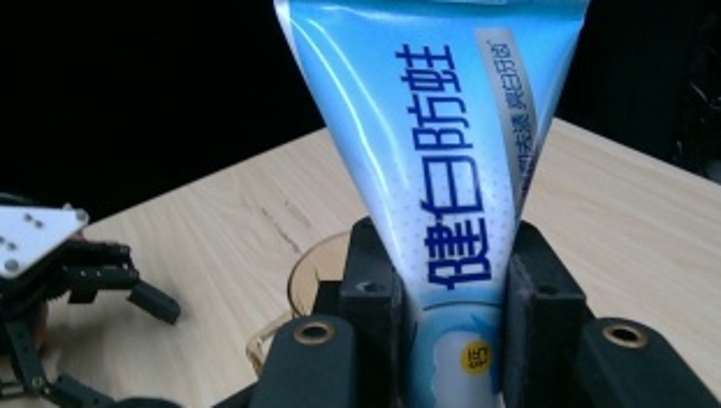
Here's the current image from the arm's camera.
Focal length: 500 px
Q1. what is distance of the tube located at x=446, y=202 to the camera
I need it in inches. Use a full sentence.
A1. The tube located at x=446, y=202 appears at a camera distance of 3.3in.

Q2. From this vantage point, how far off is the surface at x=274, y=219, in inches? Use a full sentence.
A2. From where the picture was taken, the surface at x=274, y=219 is about 19.5in away.

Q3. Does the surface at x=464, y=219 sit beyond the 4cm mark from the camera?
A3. yes

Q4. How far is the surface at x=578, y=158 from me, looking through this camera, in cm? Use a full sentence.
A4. The surface at x=578, y=158 lies at roughly 49.4cm from the camera.

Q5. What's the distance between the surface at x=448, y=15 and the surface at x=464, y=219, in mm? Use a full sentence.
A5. The estimated distance from the surface at x=464, y=219 to the surface at x=448, y=15 is 38mm.

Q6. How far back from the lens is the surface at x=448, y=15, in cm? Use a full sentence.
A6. From the lens, the surface at x=448, y=15 is about 9.1cm away.

